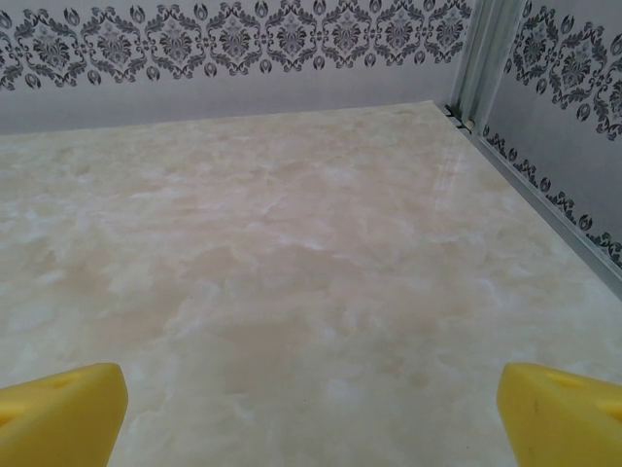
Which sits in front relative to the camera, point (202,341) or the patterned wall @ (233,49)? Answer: point (202,341)
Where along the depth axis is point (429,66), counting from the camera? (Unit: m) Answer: approximately 0.458 meters
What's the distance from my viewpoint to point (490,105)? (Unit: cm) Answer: approximately 44.6 centimeters
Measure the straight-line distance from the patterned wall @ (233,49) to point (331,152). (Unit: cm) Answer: approximately 15.6 centimeters
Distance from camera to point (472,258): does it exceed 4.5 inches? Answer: yes
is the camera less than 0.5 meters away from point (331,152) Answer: yes
